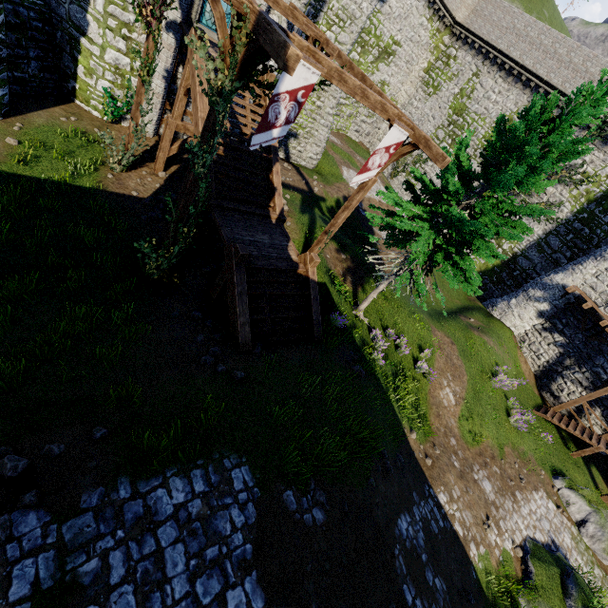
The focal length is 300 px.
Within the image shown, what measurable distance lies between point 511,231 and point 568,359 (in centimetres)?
1799

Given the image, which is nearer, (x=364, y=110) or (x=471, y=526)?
(x=471, y=526)

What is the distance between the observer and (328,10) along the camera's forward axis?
1716 centimetres

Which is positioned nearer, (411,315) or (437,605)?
(437,605)

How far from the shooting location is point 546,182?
1062cm

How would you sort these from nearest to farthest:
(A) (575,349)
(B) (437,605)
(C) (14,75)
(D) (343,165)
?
(B) (437,605) < (C) (14,75) < (A) (575,349) < (D) (343,165)

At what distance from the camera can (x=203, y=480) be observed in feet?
16.5

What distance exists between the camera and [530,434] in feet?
58.4

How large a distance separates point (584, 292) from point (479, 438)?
14435mm

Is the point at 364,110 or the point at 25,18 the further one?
the point at 364,110

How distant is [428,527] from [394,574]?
9.92 feet

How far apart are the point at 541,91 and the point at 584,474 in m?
28.0

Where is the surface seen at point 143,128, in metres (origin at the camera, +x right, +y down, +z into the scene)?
(-6.12, -6.70, 11.62)

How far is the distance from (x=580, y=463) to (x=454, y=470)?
13203 mm

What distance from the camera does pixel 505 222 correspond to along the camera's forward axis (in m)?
10.7

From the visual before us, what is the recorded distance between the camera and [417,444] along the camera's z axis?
11641mm

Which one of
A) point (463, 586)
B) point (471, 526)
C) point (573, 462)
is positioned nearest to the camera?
point (463, 586)

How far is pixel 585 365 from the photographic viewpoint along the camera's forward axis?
20.8 meters

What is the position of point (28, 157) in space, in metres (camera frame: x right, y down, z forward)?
(-9.36, -4.99, 10.34)

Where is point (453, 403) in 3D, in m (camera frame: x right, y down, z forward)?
(7.28, 4.83, 14.79)

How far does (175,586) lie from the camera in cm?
394

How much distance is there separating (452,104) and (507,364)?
82.9 ft

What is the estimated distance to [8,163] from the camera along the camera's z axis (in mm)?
9930
